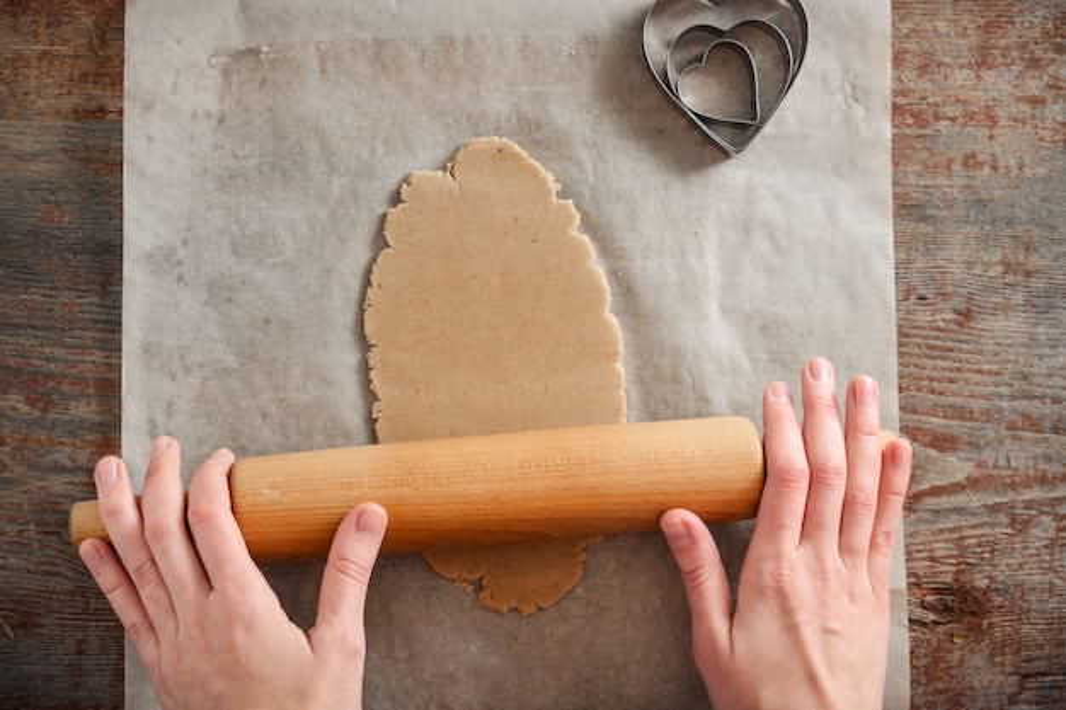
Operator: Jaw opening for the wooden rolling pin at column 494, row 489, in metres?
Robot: The wooden rolling pin at column 494, row 489 is approximately 0.049 m in width.
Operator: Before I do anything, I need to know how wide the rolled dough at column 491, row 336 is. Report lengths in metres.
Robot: The rolled dough at column 491, row 336 is approximately 0.129 m in width.
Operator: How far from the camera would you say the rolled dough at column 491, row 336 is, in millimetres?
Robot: Seen from the camera, the rolled dough at column 491, row 336 lies at a depth of 689 mm.
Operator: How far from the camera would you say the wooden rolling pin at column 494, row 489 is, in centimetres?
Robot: Looking through the camera, the wooden rolling pin at column 494, row 489 is about 63.6 cm away.
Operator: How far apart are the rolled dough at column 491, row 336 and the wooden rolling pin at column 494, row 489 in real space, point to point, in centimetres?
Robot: Taking depth into account, the rolled dough at column 491, row 336 and the wooden rolling pin at column 494, row 489 are 9.0 cm apart.
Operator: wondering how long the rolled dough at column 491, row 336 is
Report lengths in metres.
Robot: Tip to tip, the rolled dough at column 491, row 336 measures about 0.244 m.
